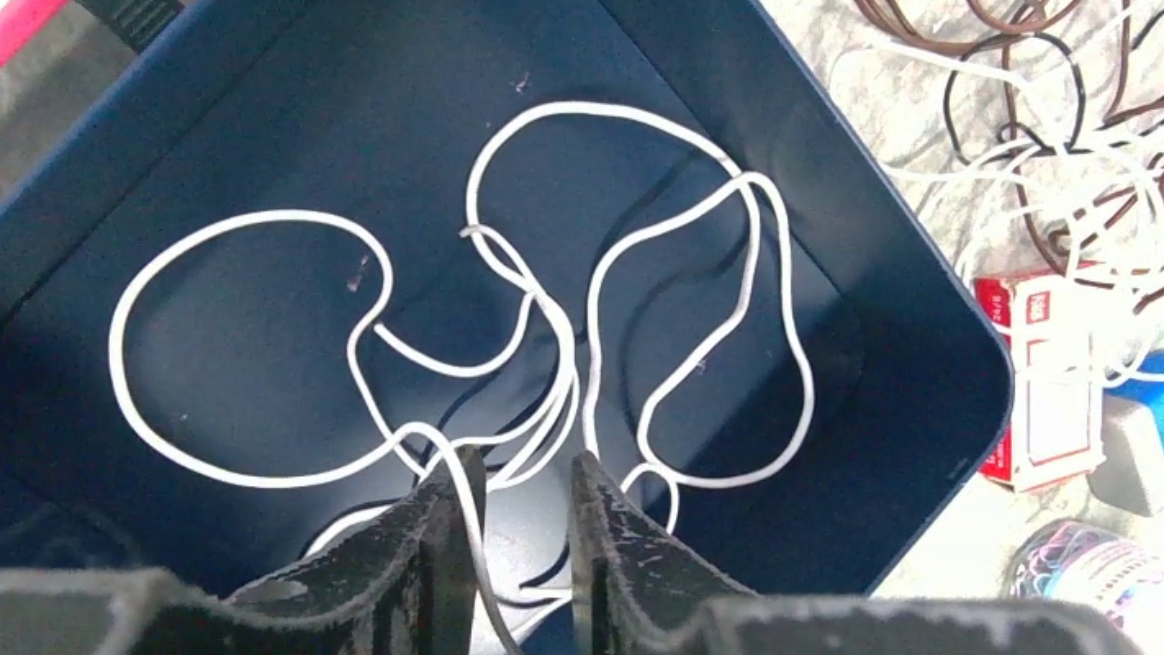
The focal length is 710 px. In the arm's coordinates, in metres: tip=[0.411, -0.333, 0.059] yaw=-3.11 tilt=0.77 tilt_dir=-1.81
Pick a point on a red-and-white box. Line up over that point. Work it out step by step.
Red-and-white box: at (1045, 452)
Going straight down, the gripper lands at: (489, 413)
Offset right in the image ≈ 0.183 m
Offset up in the image ≈ -0.018 m
Image right, in the arm's axes = (cos(yaw), sin(yaw)) = (cos(-3.11), sin(-3.11)) = (-1.000, -0.032)
Image up, in the arm's axes = (-sin(yaw), cos(yaw)) = (0.032, -1.000)
Move = offset right · image right + offset up · image up = 0.183 · (-1.000, -0.032) + (-0.018) · (0.032, -1.000) = (-0.184, 0.012) m
New position = tip + move = (0.411, -0.333) + (-0.184, 0.012) = (0.227, -0.321) m
Length of the move = √((-0.184)² + 0.012²) = 0.184 m
Lined up before moving (within 0.02 m)? 0.184 ≥ 0.02, so no
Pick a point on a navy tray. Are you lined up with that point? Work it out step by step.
Navy tray: at (323, 92)
Going straight down, the gripper lands at: (489, 413)
Offset right in the image ≈ -0.041 m
Offset up in the image ≈ 0.081 m
Image right, in the arm's axes = (cos(yaw), sin(yaw)) = (cos(-3.11), sin(-3.11)) = (-1.000, -0.032)
Image up, in the arm's axes = (-sin(yaw), cos(yaw)) = (0.032, -1.000)
Move = offset right · image right + offset up · image up = -0.041 · (-1.000, -0.032) + 0.081 · (0.032, -1.000) = (0.044, -0.080) m
New position = tip + move = (0.411, -0.333) + (0.044, -0.080) = (0.455, -0.413) m
Length of the move = √(0.044² + (-0.080)²) = 0.091 m
Lined up (within 0.02 m)? 0.091 ≥ 0.02, so no
